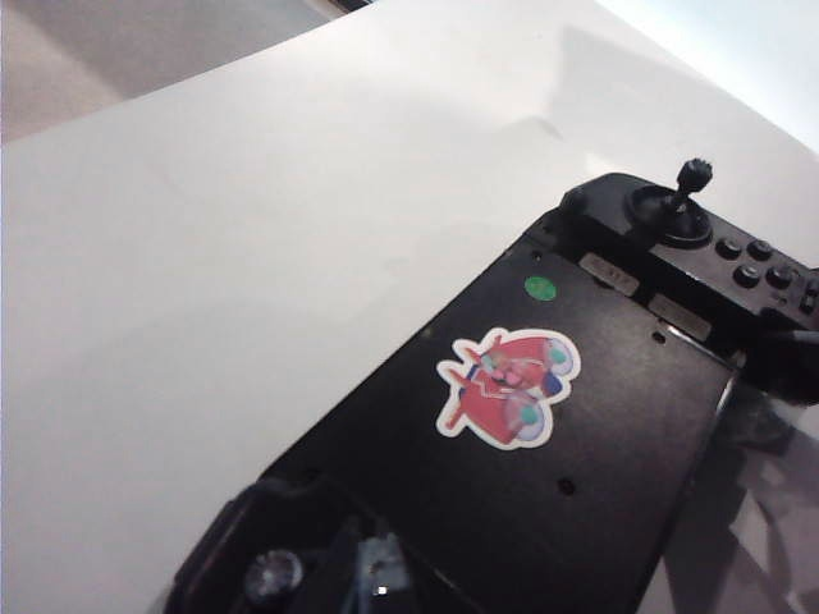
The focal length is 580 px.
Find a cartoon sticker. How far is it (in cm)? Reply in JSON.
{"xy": [506, 388], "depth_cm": 15.4}
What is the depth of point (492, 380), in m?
0.154
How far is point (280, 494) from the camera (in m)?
0.121
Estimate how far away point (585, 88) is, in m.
0.317
